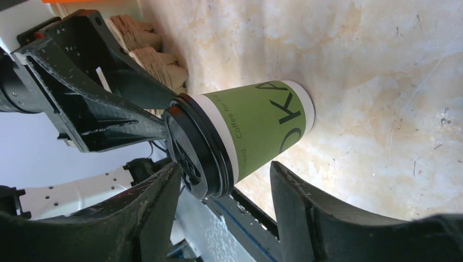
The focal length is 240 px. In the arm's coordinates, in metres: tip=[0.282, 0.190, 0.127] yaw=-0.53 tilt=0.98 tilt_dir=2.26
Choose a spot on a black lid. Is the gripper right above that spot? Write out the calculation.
Black lid: at (195, 144)
Where the gripper would land: (333, 115)
Offset right in the picture ~ -0.024 m
Offset up in the picture ~ 0.005 m (measured in the arm's xy plane; from this camera angle, the point appears below the landing spot)
Picture right, in the arm's axes = (cos(yaw), sin(yaw)) = (cos(-0.53), sin(-0.53)) = (0.863, -0.506)
Picture up, in the arm's axes = (-sin(yaw), cos(yaw)) = (0.506, 0.863)
Move = offset right * picture right + offset up * picture up = -0.024 * (0.863, -0.506) + 0.005 * (0.506, 0.863) = (-0.018, 0.016) m
Target = tip + move = (0.282, 0.190) + (-0.018, 0.016) = (0.264, 0.206) m
Length of the move = sqrt((-0.018)**2 + 0.016**2) = 0.024 m
Lined up (within 0.02 m)? 0.024 >= 0.02, so no
